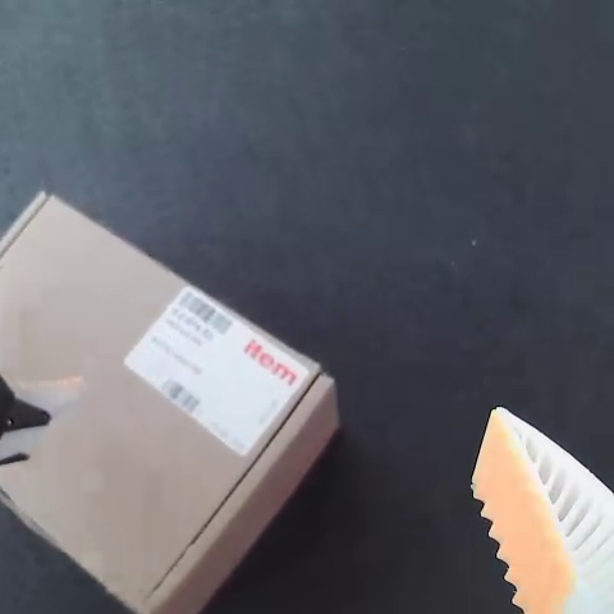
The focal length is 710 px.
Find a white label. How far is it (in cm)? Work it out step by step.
Pixel: (218, 365)
Endpoints: (183, 411), (250, 325)
Size in the image = √((250 - 183)² + (411 - 325)²) = 109 px
True size ≈ 4.5 cm
Distance from the camera = focal length × true size / size in the image = 710 × 4.5 / 109 = 29.3 cm
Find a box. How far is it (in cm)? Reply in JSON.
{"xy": [142, 424], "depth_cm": 28.8}
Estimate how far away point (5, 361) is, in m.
0.312
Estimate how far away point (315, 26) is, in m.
0.477
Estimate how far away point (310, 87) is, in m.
0.454
